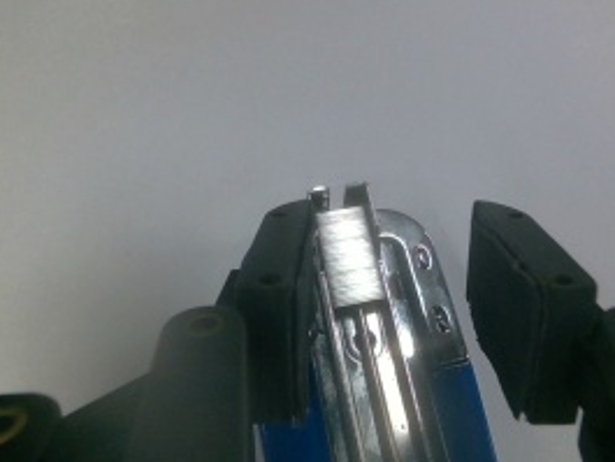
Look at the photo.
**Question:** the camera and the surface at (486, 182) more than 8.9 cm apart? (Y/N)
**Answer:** Y

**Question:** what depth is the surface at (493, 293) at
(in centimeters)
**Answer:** 8.2 cm

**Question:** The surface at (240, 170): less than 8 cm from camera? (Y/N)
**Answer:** N

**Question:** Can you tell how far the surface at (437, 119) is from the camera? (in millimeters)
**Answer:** 175 mm

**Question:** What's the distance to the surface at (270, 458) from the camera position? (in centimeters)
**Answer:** 12.3 cm

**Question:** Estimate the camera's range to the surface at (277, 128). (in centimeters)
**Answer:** 17.6 cm

